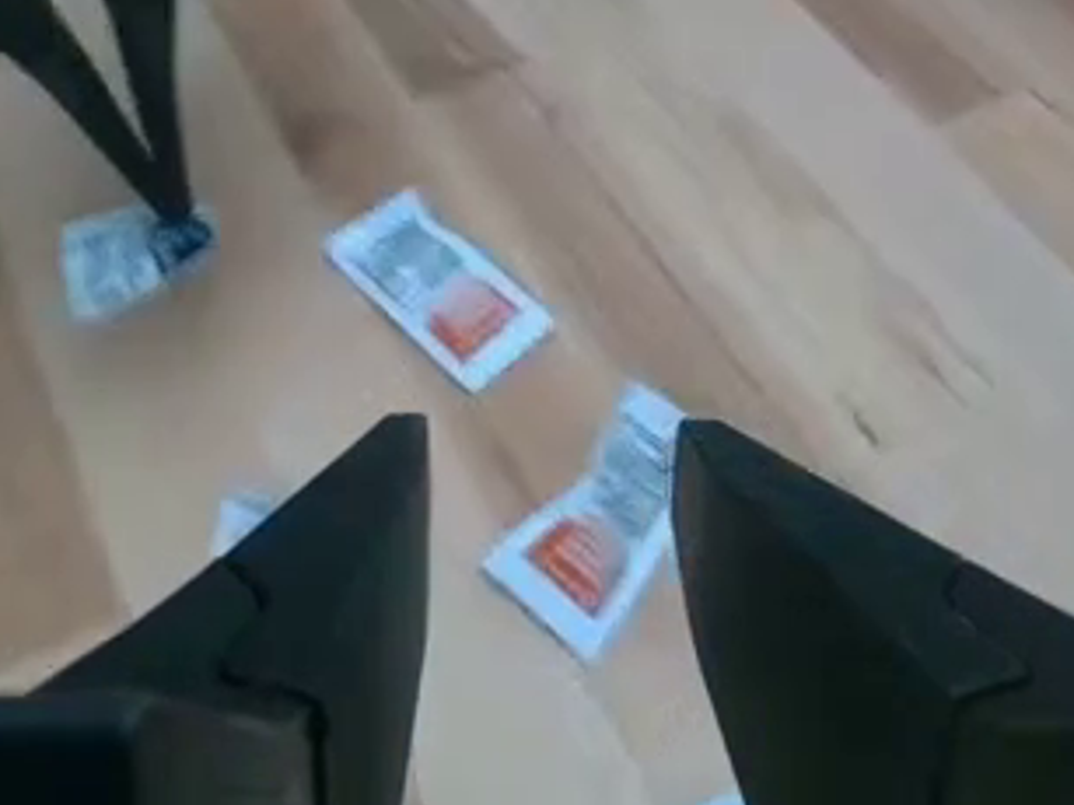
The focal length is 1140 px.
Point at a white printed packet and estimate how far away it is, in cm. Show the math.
Pixel: (470, 316)
Edges: (400, 328), (474, 249)
Size in the image = √((474 − 400)² + (328 − 249)²) = 108 px
Real size ≈ 3.2 cm
Distance = focal length × real size ÷ size in the image = 1140 × 3.2 ÷ 108 = 33.8 cm
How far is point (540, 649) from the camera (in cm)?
25.5
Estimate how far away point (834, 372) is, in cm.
29.5
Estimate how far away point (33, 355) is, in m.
0.31
